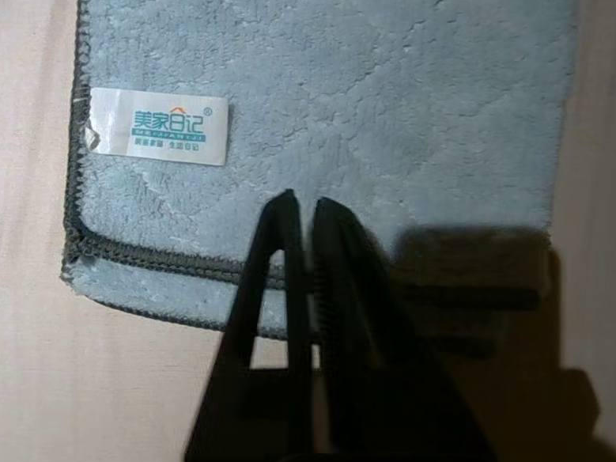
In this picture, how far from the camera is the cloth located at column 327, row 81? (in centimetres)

Roughly 16.1 cm.

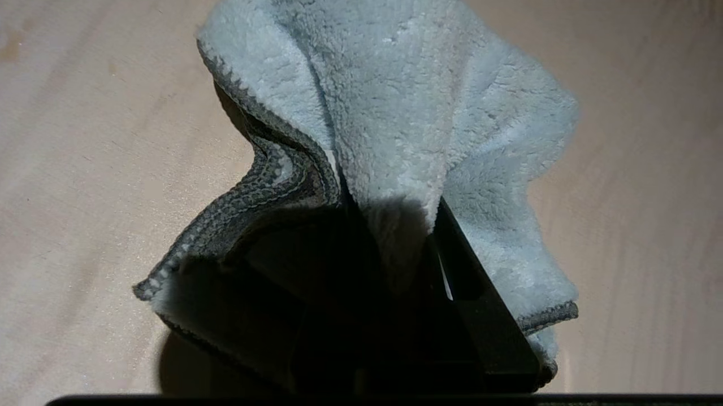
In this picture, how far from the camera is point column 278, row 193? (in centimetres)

Roughly 12.1 cm.

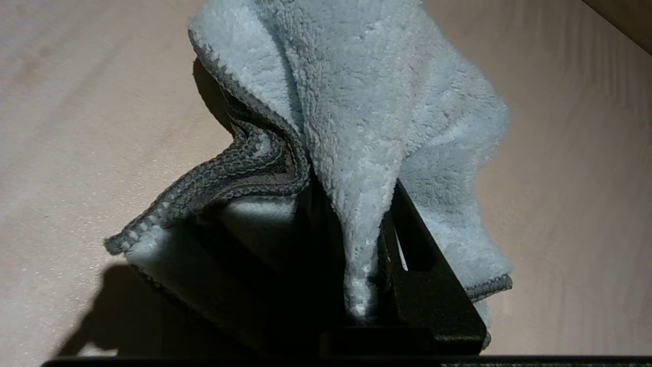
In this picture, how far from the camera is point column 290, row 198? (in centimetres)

Roughly 12.0 cm.

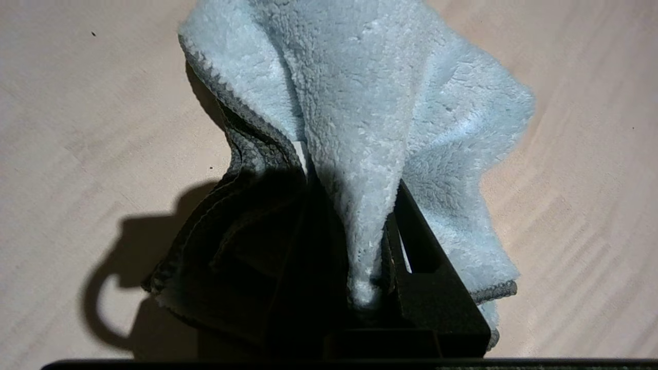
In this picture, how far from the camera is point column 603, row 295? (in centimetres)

Roughly 19.1 cm.

